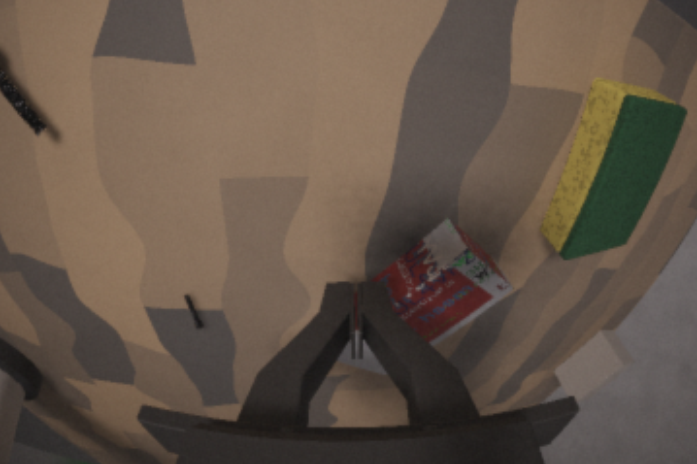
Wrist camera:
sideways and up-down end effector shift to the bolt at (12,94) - Left: 12.3 cm / up: 9.4 cm.
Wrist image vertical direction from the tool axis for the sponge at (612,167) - Up.
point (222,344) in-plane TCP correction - Left: 7.8 cm / down: 6.5 cm.
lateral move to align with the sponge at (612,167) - Right: 11.5 cm.
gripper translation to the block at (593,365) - Right: 27.2 cm / down: 21.9 cm / forward: 7.7 cm.
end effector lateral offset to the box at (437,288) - Right: 3.7 cm.
